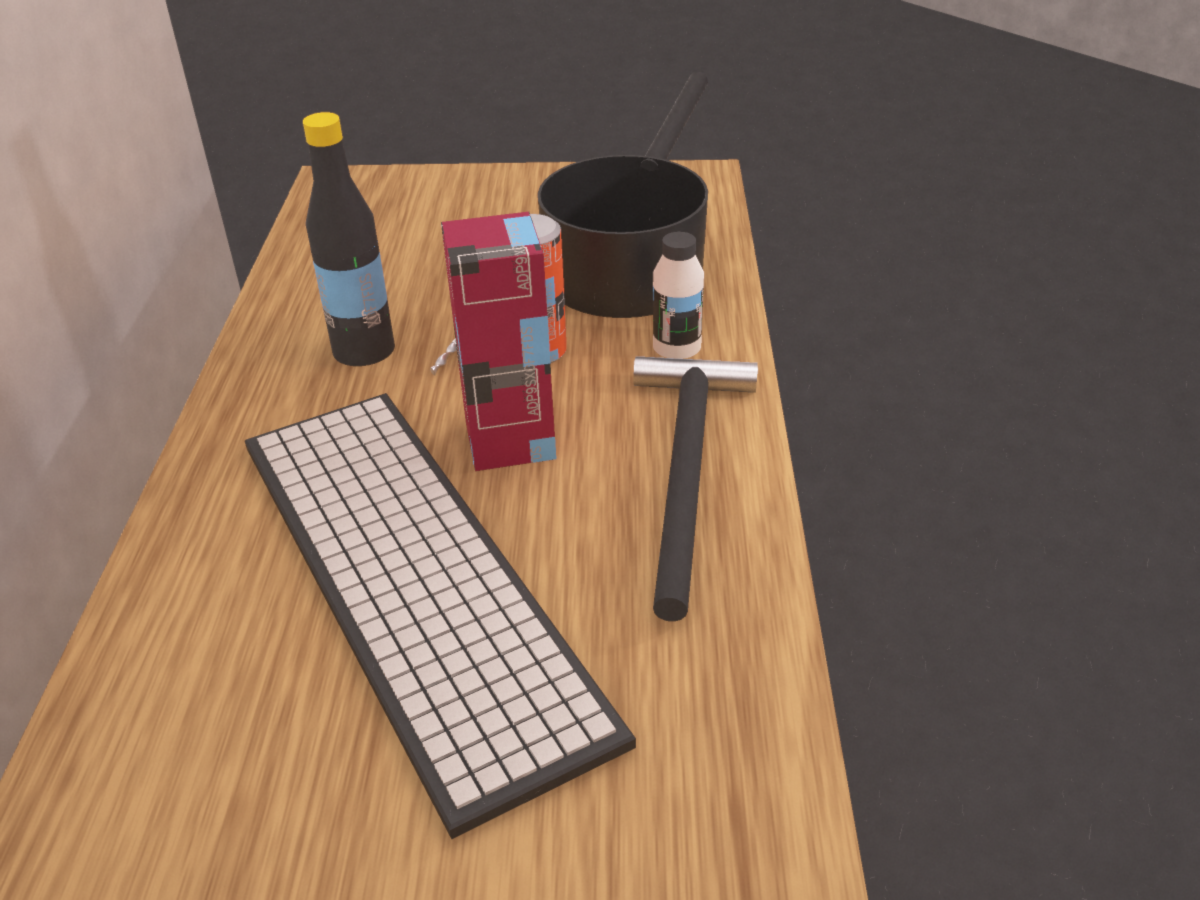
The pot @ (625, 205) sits 124 centimeters from the camera.
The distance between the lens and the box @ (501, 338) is 88 centimeters.
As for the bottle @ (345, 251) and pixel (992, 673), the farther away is pixel (992, 673).
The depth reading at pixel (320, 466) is 94 centimeters.
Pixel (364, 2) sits 421 centimeters from the camera.
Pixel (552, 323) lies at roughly 105 centimeters from the camera.
